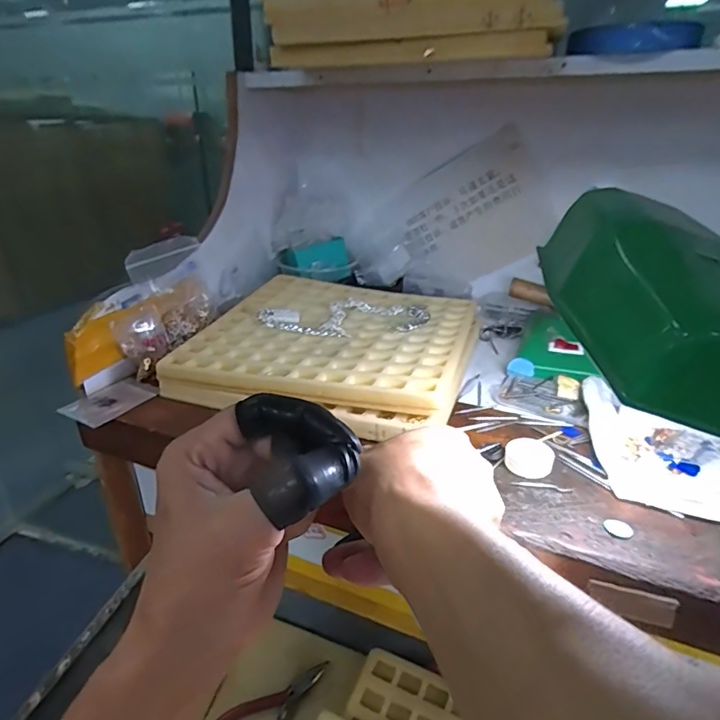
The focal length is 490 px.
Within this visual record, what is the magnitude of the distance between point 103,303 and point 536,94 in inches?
20.19

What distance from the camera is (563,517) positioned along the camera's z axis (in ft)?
1.024

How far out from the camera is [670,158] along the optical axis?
0.544 meters

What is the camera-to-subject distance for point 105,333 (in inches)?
18.28

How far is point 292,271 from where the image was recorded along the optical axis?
66.1 centimetres

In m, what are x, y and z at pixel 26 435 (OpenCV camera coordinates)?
(-1.218, 0.278, 1.795)

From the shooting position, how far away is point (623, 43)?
0.427 m

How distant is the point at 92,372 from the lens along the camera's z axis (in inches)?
18.04

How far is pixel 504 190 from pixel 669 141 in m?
0.178

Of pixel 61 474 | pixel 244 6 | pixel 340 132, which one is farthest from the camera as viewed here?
pixel 61 474

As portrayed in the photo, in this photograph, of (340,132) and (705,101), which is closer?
(705,101)

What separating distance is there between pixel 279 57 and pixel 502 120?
0.893 ft

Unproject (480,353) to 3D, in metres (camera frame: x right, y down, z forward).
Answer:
(0.133, -0.008, 0.540)

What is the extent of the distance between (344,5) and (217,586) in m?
0.463

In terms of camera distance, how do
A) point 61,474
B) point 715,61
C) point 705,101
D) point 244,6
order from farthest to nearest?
point 61,474 → point 244,6 → point 705,101 → point 715,61

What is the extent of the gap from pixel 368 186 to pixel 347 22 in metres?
0.269

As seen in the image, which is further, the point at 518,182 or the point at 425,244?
the point at 425,244

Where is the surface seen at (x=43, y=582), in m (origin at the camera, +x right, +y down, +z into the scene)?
(-0.946, 0.667, 1.469)

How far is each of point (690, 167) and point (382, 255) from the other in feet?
1.229

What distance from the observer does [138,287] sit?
1.617 feet

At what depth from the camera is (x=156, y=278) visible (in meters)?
0.517

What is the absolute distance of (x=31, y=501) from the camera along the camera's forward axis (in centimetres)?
178.7

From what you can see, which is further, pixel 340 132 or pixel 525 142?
pixel 340 132
